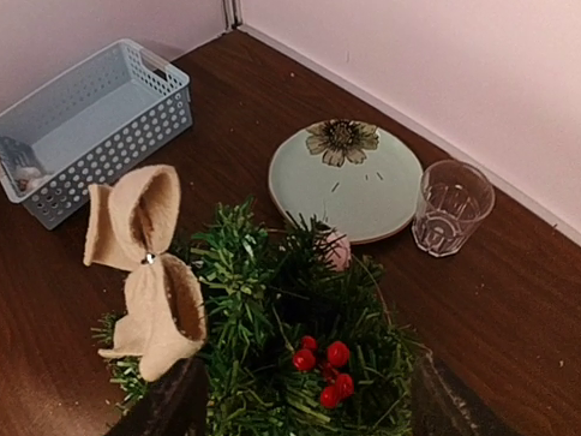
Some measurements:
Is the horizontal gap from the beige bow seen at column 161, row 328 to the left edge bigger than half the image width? no
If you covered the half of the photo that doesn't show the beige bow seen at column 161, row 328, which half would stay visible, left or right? left
